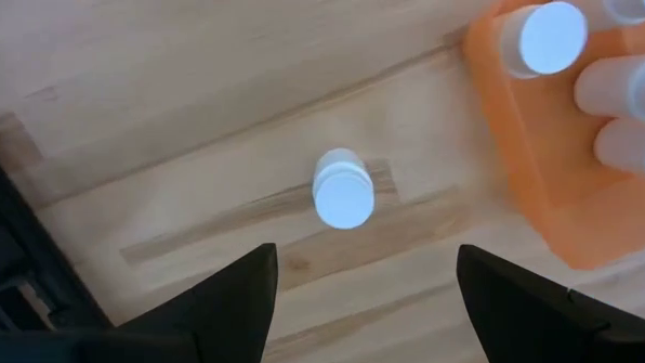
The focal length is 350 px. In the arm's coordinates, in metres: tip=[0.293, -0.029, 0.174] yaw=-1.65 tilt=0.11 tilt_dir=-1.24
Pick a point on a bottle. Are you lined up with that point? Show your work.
Bottle: pixel (542, 36)
Spot straight below the gripper: (337, 180)
Offset right in the picture ≈ 0.108 m
Offset up in the picture ≈ 0.079 m
Picture right, in the arm's axes = (cos(yaw), sin(yaw)) = (cos(-1.65), sin(-1.65)) = (-0.079, -0.997)
Picture up, in the arm's axes = (-sin(yaw), cos(yaw)) = (0.997, -0.079)
Move = offset right × picture right + offset up × picture up = 0.108 × (-0.079, -0.997) + 0.079 × (0.997, -0.079) = (0.070, -0.114) m
Goal = tip + move = (0.293, -0.029) + (0.070, -0.114) = (0.363, -0.143) m
Distance to move = √(0.070² + (-0.114)²) = 0.134 m
Lined up (within 0.02 m)? 0.134 ≥ 0.02, so no
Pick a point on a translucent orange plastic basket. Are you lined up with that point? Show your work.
Translucent orange plastic basket: pixel (600, 211)
Spot straight below the gripper: (337, 180)
Offset right in the picture ≈ 0.233 m
Offset up in the picture ≈ -0.049 m
Picture right, in the arm's axes = (cos(yaw), sin(yaw)) = (cos(-1.65), sin(-1.65)) = (-0.079, -0.997)
Picture up, in the arm's axes = (-sin(yaw), cos(yaw)) = (0.997, -0.079)
Move = offset right × picture right + offset up × picture up = 0.233 × (-0.079, -0.997) + (-0.049) × (0.997, -0.079) = (-0.067, -0.228) m
Goal = tip + move = (0.293, -0.029) + (-0.067, -0.228) = (0.226, -0.257) m
Distance to move = √((-0.067)² + (-0.228)²) = 0.238 m
Lined up (within 0.02 m)? 0.238 ≥ 0.02, so no
